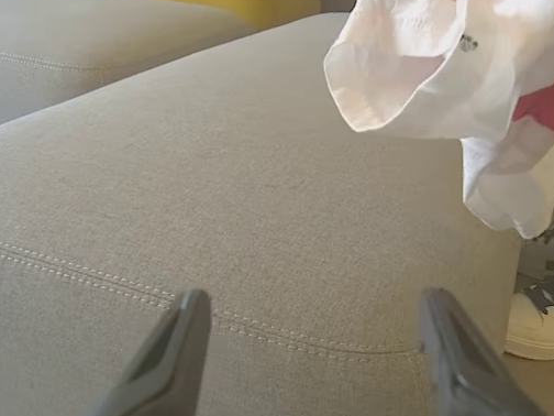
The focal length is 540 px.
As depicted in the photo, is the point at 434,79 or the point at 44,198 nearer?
the point at 434,79

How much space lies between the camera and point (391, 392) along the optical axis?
1.073ft

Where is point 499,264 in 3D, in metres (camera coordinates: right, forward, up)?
(0.189, 0.444, -0.048)

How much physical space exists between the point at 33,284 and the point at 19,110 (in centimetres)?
62.8

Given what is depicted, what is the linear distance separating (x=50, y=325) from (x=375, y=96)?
0.976 ft

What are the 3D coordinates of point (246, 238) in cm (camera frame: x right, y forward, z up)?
(-2.2, 39.3, -2.2)

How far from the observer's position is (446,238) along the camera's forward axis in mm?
409

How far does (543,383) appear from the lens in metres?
0.78

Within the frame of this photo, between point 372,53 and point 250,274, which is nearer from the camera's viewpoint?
point 372,53

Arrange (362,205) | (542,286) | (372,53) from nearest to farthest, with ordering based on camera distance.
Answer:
(372,53) → (362,205) → (542,286)

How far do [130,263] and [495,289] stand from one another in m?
0.28

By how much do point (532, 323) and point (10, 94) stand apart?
0.94 metres

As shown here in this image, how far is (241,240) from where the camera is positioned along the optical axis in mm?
392

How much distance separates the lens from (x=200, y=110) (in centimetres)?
57.9

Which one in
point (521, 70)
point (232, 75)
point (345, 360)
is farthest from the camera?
point (232, 75)

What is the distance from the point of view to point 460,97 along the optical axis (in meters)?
0.22

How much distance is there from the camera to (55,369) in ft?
1.38

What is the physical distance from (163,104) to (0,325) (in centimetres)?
27.5

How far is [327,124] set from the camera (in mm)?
558

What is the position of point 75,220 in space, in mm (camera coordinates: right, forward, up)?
(-153, 427, -10)

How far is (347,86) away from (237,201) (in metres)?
0.18

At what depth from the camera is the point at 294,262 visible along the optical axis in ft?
1.23

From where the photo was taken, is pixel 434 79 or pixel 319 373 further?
pixel 319 373
